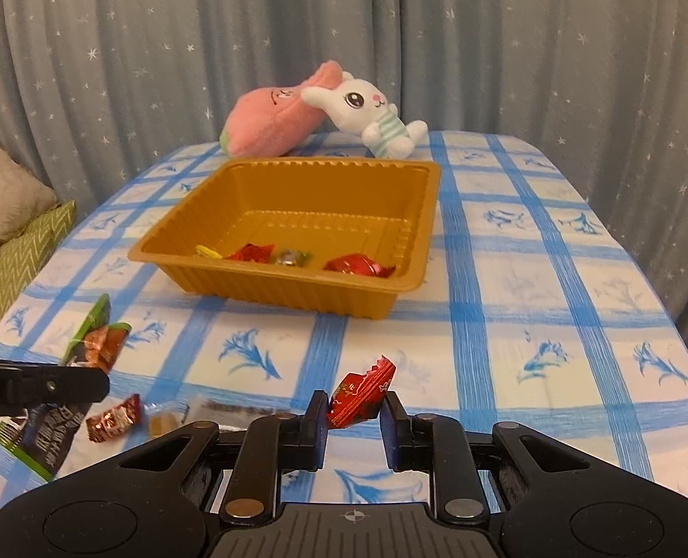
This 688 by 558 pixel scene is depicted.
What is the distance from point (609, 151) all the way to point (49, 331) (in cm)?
112.5

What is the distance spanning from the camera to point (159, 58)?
0.724 metres

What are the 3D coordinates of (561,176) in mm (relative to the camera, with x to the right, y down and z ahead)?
(360, -179, 535)

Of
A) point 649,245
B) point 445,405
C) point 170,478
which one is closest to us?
point 170,478

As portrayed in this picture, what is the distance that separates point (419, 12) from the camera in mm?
620

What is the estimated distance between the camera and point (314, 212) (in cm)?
45.6

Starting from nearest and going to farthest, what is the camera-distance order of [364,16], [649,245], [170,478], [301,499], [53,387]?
[170,478], [53,387], [301,499], [364,16], [649,245]

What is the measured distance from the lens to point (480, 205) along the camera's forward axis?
0.457 metres

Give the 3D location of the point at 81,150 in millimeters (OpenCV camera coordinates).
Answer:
(-831, -426, 926)

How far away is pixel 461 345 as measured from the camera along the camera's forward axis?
0.928 feet

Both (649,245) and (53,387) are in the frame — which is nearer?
(53,387)

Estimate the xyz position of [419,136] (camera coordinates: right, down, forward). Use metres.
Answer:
(0.120, -0.233, 0.569)

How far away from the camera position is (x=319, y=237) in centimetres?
41.7

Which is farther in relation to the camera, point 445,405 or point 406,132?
point 406,132

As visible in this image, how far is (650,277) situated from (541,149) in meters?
0.582

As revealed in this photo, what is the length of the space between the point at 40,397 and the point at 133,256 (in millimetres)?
210

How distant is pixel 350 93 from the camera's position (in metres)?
0.515

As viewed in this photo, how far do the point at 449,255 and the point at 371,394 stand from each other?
278mm

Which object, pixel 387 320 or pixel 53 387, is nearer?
pixel 53 387

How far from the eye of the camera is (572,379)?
24.2 centimetres

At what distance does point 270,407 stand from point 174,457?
0.184 metres

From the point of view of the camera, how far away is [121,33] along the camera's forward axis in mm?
674

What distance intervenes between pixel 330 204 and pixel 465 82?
1.615 feet
